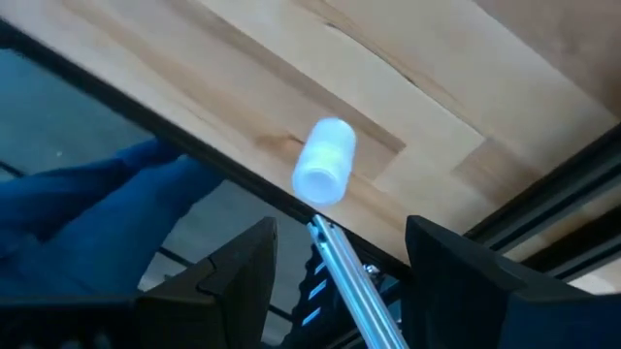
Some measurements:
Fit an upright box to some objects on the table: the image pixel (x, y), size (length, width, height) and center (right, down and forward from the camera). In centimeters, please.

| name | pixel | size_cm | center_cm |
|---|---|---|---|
| white plastic bottle | [324, 165] | [3.1, 2.9, 6.3] | [1.1, -1.3, 20.2] |

